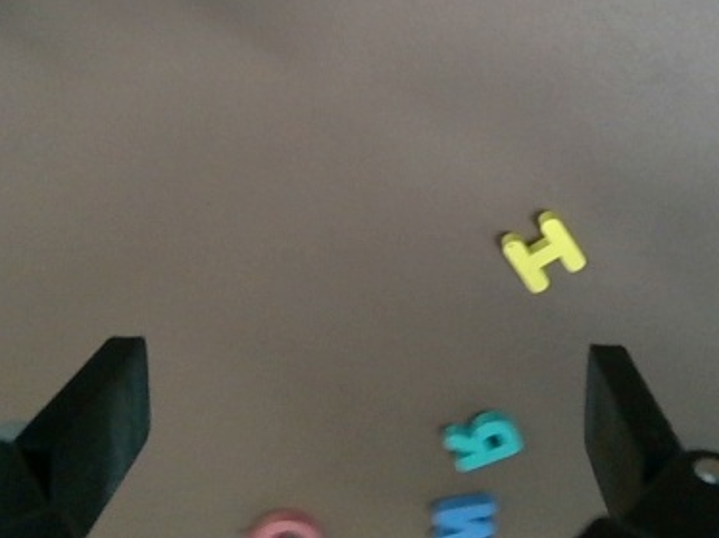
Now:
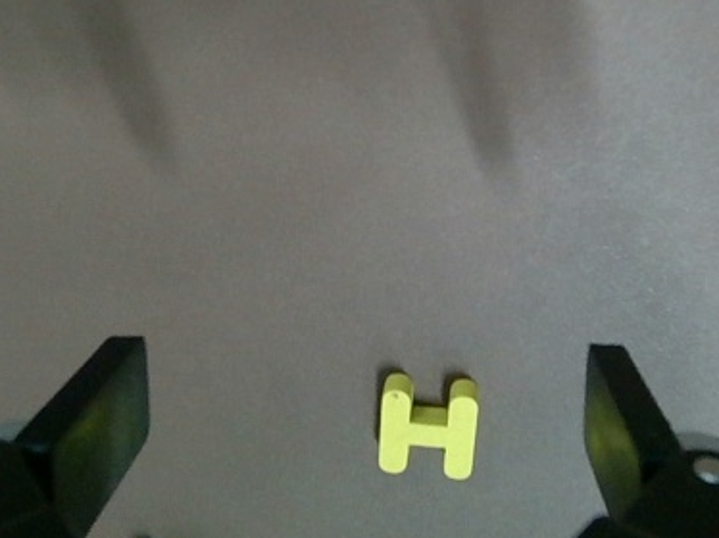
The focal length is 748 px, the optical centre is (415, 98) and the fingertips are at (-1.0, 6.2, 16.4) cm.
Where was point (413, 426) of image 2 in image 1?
[534, 255]
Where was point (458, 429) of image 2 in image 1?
[561, 242]
